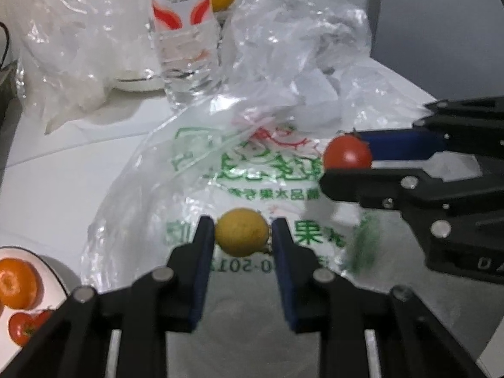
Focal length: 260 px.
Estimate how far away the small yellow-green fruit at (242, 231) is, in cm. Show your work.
Real span ≈ 2.3 cm
Edges: (242, 207), (242, 257)
Span in the image = 257 − 207 = 50 px
Depth = focal length × real span ÷ span in the image = 260 × 2.3 ÷ 50 = 12.0 cm
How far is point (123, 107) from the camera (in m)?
0.328
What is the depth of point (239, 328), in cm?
14.2
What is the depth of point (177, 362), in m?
0.124
